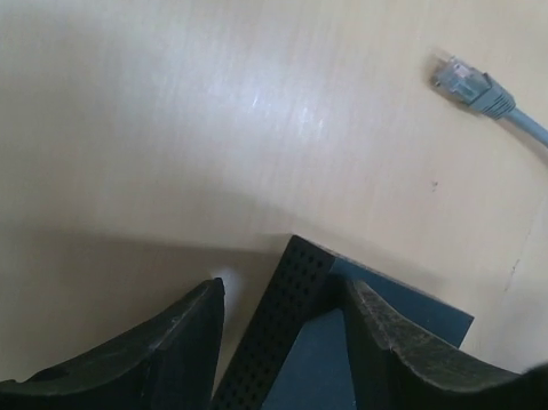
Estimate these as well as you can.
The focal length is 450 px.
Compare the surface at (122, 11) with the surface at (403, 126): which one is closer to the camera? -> Checking the surface at (122, 11) against the surface at (403, 126), the one with less depth is the surface at (122, 11).
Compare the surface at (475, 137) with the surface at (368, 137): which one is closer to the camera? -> Checking the surface at (475, 137) against the surface at (368, 137), the one with less depth is the surface at (368, 137).
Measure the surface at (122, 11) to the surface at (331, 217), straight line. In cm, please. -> The surface at (122, 11) and the surface at (331, 217) are 9.5 cm apart.
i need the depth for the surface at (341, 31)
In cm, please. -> The estimated depth of the surface at (341, 31) from the camera is 15.1 cm.
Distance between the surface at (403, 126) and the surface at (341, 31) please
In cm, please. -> The direct distance between the surface at (403, 126) and the surface at (341, 31) works out to 4.6 cm.
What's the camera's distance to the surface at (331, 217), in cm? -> The surface at (331, 217) has a depth from the camera of 16.9 cm.
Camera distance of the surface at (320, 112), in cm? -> The surface at (320, 112) lies at roughly 15.5 cm from the camera.
